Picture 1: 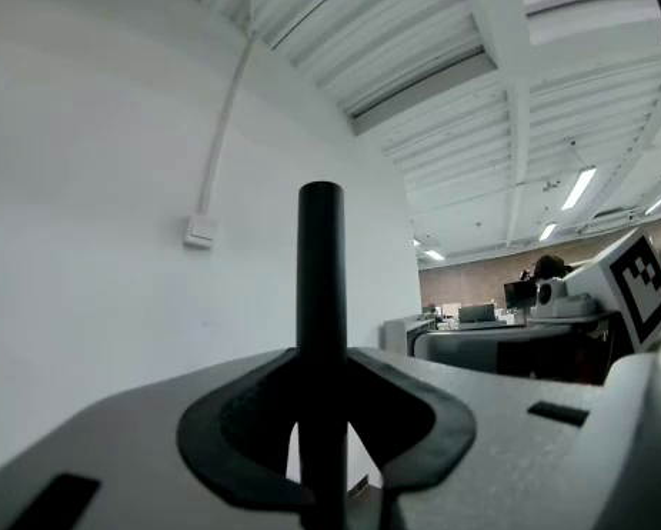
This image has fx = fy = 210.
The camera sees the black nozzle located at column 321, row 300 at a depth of 93mm.
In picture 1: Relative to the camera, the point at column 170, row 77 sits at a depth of 515mm.
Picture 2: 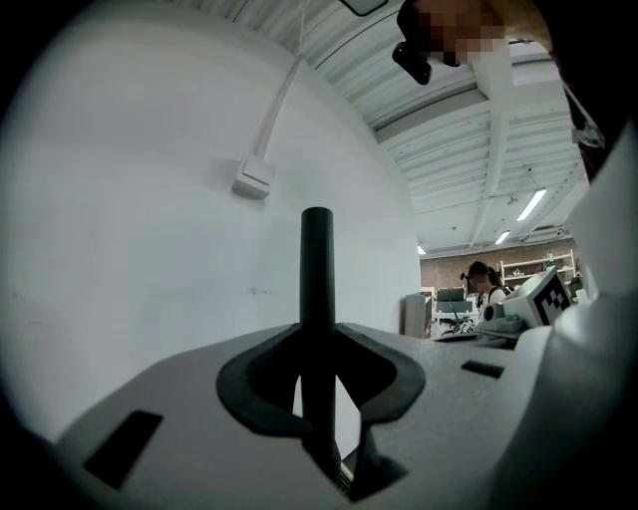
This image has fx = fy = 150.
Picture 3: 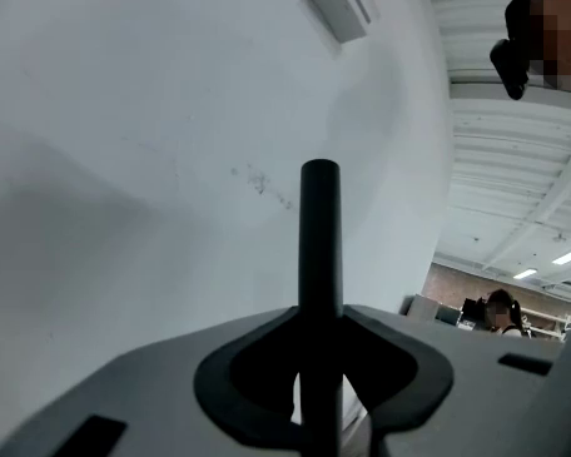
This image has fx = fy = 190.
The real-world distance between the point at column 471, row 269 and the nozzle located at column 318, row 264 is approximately 7286mm.
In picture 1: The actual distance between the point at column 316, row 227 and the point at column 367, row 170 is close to 1744mm.
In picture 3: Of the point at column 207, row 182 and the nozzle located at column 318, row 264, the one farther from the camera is the point at column 207, row 182.
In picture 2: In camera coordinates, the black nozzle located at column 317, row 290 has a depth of 92mm.
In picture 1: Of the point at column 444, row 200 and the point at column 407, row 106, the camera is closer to the point at column 407, row 106.
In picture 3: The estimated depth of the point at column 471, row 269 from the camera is 4228mm.
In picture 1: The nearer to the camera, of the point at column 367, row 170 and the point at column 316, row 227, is the point at column 316, row 227.
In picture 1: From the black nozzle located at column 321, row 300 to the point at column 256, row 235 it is 727mm.
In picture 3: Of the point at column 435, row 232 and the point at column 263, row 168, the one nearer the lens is the point at column 263, row 168.
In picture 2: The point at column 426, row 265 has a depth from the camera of 5786mm.
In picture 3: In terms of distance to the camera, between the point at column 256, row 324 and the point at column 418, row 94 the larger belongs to the point at column 418, row 94.
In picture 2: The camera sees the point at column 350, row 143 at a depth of 803mm.
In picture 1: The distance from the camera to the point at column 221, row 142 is 680mm.
